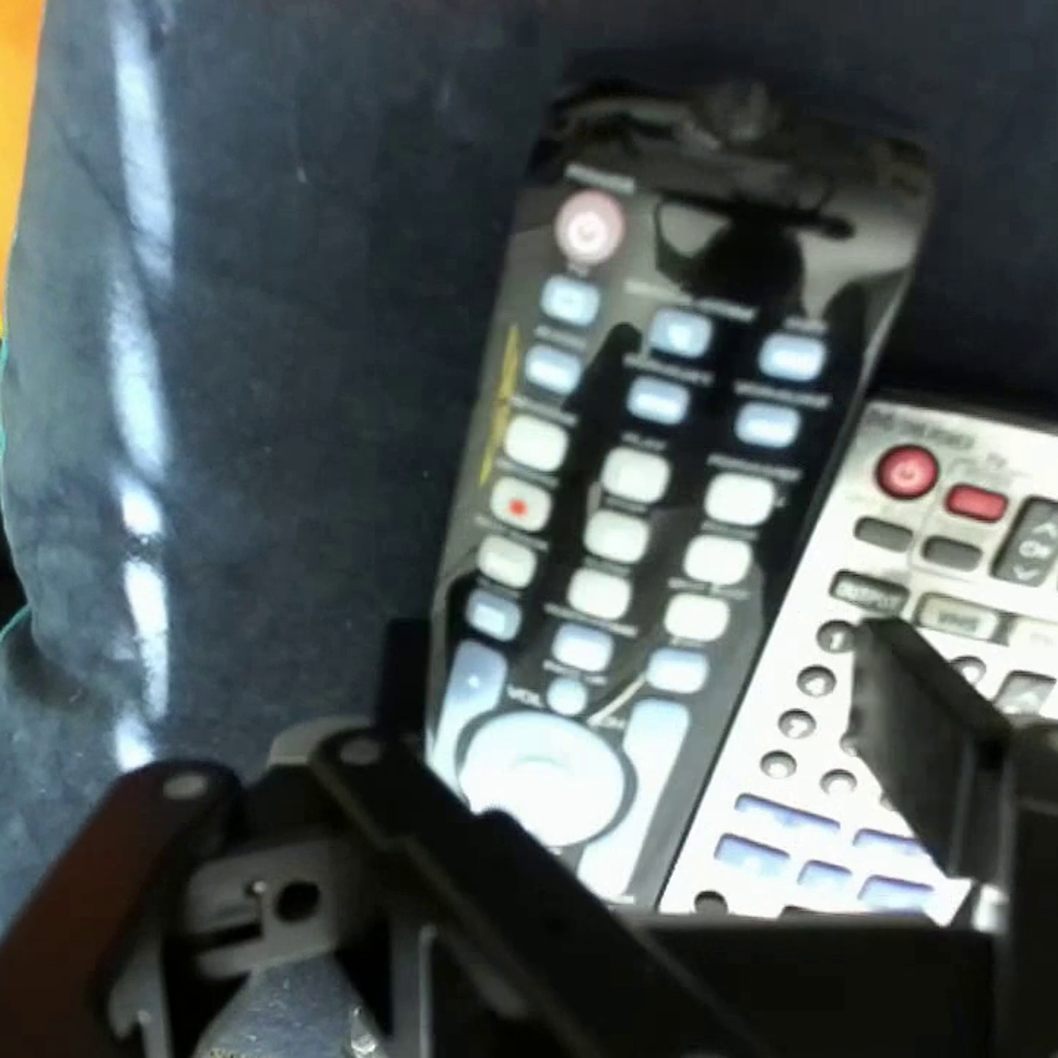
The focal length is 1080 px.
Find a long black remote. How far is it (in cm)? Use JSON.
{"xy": [722, 215], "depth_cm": 12.8}
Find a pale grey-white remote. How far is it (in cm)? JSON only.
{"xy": [1004, 523], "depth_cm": 16.0}
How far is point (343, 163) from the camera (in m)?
0.16
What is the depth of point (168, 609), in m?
0.20
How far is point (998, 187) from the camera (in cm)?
15.7
